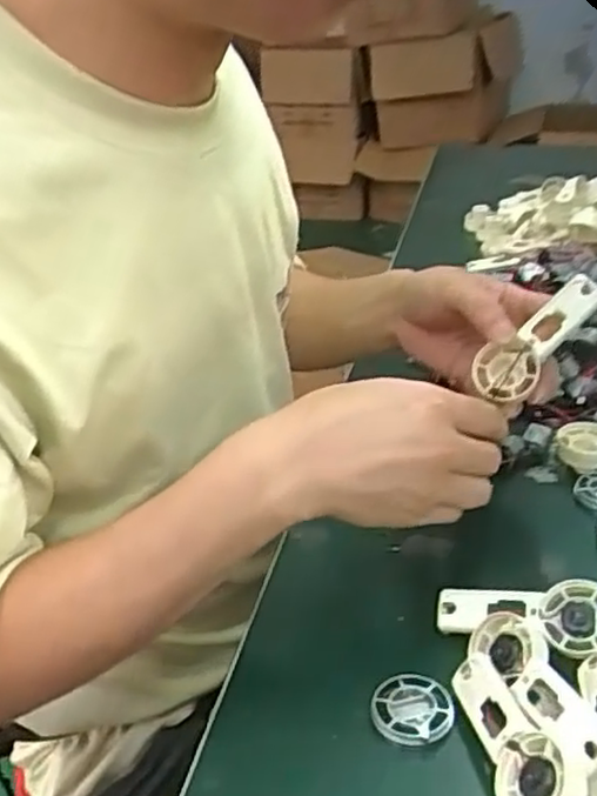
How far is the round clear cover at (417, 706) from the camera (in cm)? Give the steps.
Edges: (369, 711), (455, 711)
Actual size ≈ 4.2 cm
Size in pixels = 455 - 369 = 86 px
Focal length ≈ 830 px
Depth = focal length · actual size / size in pixels = 830 · 4.2 / 86 = 40.5 cm
